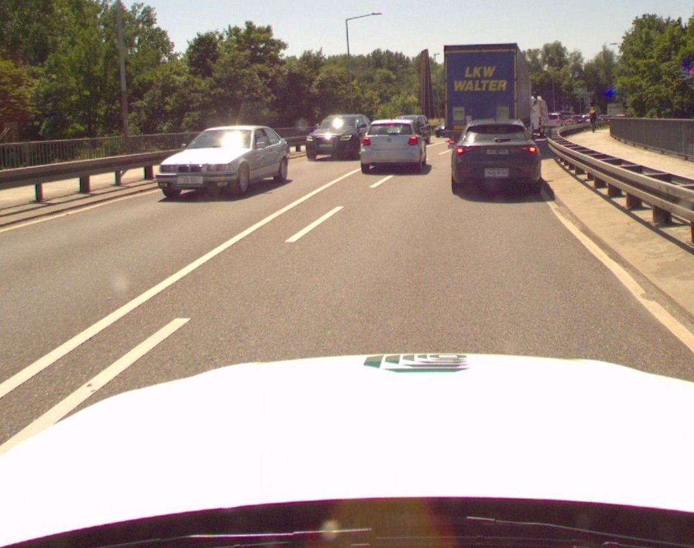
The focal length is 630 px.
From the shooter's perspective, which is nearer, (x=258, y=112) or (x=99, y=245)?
(x=99, y=245)

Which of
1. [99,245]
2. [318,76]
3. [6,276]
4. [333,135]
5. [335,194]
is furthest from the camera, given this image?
[318,76]

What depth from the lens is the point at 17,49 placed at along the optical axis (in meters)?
59.7

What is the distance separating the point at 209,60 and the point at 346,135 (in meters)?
27.5

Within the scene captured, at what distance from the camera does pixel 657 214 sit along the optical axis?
7536mm

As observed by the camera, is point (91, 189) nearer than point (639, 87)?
Yes

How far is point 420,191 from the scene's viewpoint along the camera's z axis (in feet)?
41.1

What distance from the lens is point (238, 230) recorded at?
28.6ft

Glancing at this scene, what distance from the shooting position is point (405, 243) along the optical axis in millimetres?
7582

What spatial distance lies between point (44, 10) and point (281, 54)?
3781 cm

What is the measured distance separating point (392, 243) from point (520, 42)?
15.8 metres

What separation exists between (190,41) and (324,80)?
989cm

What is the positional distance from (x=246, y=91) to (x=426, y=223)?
1423 inches

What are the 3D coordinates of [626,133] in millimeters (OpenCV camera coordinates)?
(10696, -5129, 22718)

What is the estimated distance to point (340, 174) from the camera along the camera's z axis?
53.5ft

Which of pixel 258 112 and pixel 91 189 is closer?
pixel 91 189

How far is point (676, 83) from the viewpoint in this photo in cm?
4848

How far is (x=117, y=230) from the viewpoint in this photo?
9153mm

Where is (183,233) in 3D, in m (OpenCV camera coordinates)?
(-2.15, -0.57, 8.80)

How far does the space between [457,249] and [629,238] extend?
1.95 meters

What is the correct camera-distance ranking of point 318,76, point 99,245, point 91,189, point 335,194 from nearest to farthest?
point 99,245
point 335,194
point 91,189
point 318,76

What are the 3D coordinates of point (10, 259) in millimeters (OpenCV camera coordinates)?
(-3667, -222, 7494)

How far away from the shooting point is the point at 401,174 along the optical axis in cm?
1592
